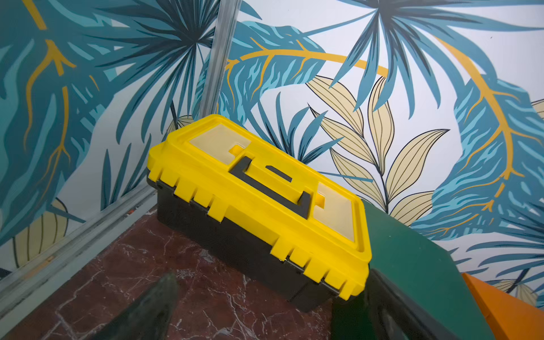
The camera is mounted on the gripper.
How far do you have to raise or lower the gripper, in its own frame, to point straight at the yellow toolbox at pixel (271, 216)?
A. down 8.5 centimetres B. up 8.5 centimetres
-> A
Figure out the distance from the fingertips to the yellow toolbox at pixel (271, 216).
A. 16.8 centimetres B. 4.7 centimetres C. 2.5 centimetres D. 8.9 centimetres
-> A
